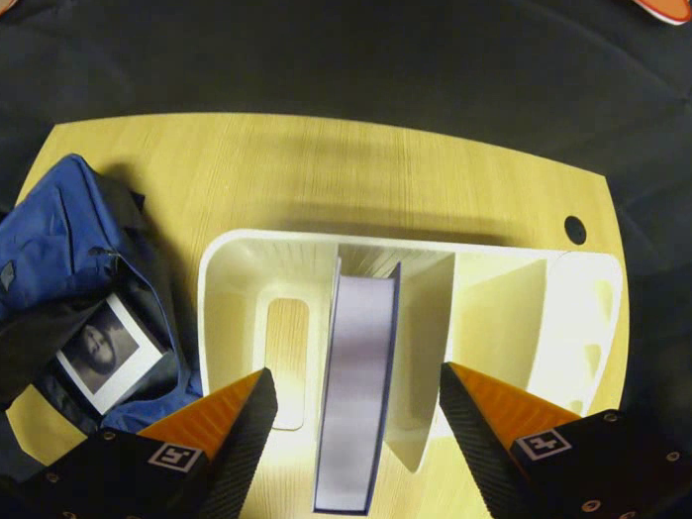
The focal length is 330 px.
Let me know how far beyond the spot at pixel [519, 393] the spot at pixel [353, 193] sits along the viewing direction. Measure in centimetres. Looks like 31.1 cm.
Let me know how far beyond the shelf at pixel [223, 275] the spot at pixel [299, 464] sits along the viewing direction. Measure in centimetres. Looks like 9.7 cm.
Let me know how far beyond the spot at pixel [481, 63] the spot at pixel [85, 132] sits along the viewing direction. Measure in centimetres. Looks like 14.4 cm.
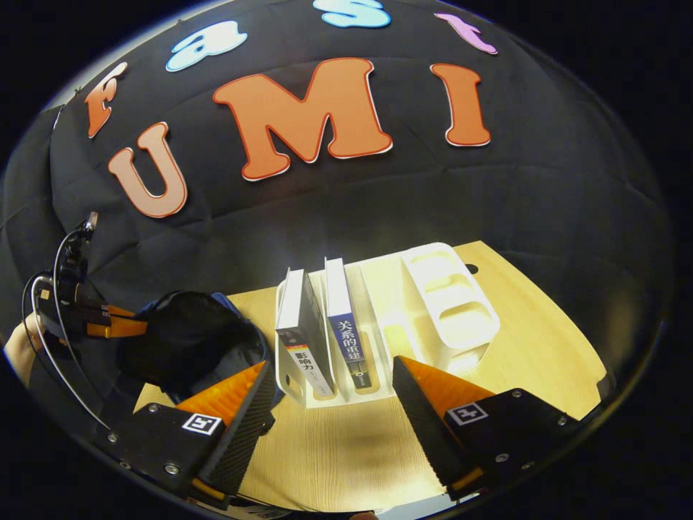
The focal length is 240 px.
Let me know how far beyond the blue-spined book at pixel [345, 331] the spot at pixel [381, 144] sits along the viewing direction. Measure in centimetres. Looks like 21.7 cm.
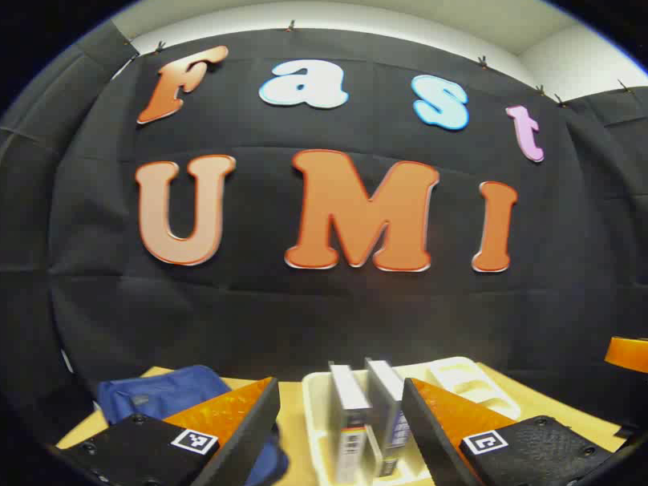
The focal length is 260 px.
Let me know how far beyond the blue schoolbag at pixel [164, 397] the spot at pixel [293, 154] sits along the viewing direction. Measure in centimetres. Looks like 26.0 cm.
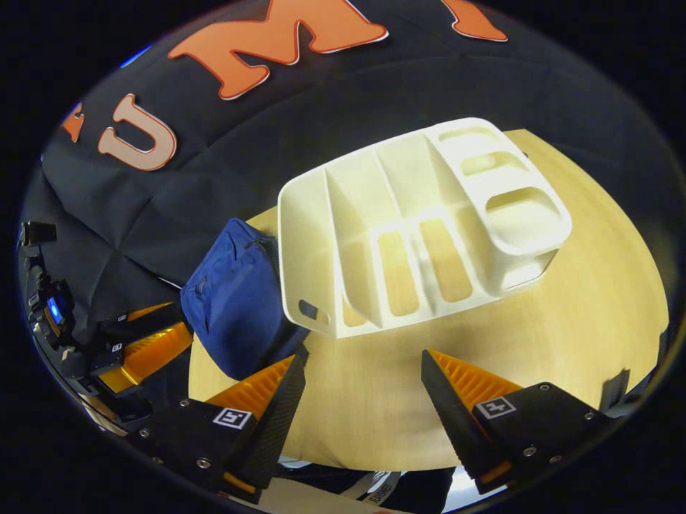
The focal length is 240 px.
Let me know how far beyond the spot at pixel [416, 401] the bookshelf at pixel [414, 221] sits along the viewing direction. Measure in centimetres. Looks like 18.2 cm.
